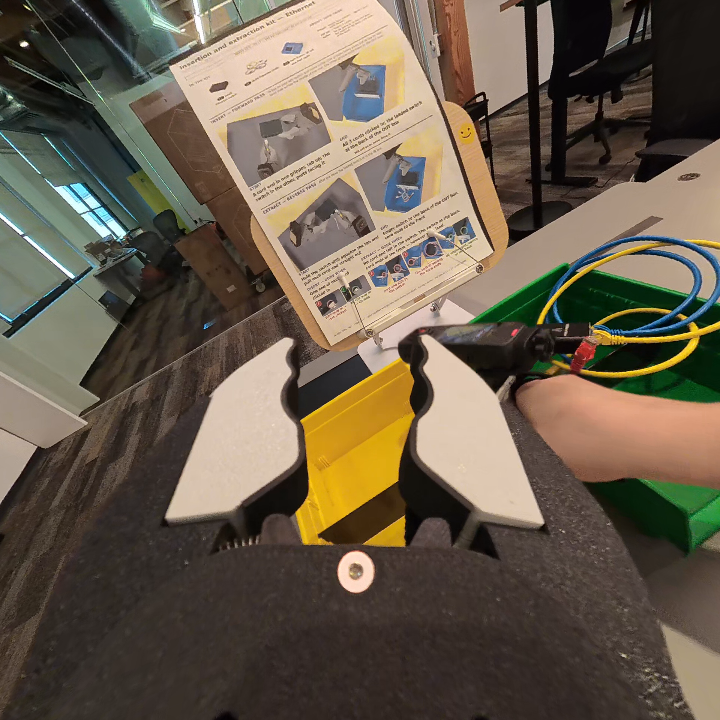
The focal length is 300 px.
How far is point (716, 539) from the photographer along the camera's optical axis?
269 millimetres

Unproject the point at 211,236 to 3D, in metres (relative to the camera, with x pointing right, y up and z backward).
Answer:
(-1.410, 1.171, -2.871)

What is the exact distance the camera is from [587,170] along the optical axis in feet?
7.426

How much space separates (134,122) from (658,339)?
6722 mm

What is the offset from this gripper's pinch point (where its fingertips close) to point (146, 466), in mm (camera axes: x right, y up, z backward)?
(-48, -33, 74)

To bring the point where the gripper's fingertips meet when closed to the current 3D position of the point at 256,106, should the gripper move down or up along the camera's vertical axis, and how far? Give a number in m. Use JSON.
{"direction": "up", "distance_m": 0.312}

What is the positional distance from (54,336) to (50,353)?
28.4 centimetres

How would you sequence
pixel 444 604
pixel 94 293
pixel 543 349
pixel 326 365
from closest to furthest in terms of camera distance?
pixel 444 604, pixel 543 349, pixel 326 365, pixel 94 293

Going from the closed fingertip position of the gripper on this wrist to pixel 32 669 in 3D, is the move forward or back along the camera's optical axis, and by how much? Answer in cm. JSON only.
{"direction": "back", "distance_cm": 10.2}

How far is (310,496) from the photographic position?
0.366 m

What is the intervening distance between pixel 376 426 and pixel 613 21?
18.818 feet

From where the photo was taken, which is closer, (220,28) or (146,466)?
(146,466)

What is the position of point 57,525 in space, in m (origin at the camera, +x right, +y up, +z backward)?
(-1.816, -0.997, -1.816)

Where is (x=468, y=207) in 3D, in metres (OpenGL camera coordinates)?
(0.158, 0.223, -0.442)

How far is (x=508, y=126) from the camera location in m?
3.898

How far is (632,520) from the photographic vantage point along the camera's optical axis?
299 millimetres

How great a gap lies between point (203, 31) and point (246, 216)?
10.520 ft

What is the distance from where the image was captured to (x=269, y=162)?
0.387 metres

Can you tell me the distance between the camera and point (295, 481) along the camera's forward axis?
71mm

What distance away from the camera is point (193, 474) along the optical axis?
0.225 ft

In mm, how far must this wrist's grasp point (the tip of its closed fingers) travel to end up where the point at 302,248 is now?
315

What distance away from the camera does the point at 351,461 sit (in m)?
0.465

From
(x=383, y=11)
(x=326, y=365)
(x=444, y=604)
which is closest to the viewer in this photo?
(x=444, y=604)

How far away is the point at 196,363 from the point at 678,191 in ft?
9.612

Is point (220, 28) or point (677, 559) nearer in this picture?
point (677, 559)

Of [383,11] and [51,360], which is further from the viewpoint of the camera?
[51,360]

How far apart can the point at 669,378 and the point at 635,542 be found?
0.698ft
